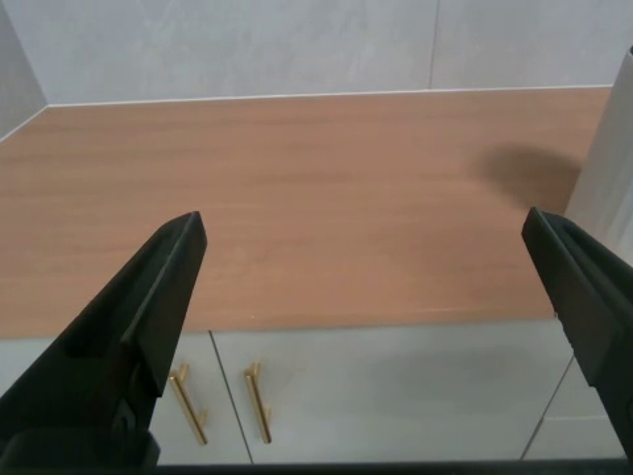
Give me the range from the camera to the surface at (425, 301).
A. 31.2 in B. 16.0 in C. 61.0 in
B
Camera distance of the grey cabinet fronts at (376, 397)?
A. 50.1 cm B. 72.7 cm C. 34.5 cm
A
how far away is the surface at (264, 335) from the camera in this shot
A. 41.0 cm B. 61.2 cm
A
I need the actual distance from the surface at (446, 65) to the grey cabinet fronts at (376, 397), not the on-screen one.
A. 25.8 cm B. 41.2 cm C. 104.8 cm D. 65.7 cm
D
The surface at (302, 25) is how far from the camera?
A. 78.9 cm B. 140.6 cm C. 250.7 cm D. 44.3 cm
A
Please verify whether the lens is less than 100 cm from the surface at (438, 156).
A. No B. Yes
B
